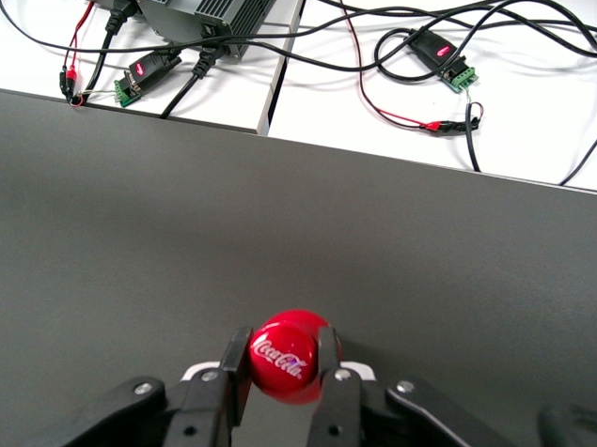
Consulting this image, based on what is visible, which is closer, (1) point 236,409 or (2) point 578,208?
(1) point 236,409

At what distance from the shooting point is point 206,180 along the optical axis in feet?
1.23

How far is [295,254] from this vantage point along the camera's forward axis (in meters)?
0.34

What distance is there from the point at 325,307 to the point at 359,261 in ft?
0.17

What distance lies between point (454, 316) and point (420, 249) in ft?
0.21

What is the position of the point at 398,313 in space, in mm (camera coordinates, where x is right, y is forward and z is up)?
(87, 316, -79)

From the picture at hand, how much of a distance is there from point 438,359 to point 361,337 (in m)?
0.07

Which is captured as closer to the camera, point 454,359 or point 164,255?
point 454,359

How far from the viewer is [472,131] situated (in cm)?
37.3

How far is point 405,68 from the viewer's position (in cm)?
40.6

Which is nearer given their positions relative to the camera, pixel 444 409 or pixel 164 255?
pixel 444 409

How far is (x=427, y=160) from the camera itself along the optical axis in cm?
37.0

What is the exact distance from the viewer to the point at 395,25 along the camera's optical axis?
42.7 cm

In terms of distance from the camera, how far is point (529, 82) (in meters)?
0.39

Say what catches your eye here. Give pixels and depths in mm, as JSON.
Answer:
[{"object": "bottle", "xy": [286, 358], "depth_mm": 138}]

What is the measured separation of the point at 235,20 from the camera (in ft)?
1.29

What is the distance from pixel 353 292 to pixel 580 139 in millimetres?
281

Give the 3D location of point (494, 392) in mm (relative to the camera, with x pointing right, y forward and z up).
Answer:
(160, 289, -137)
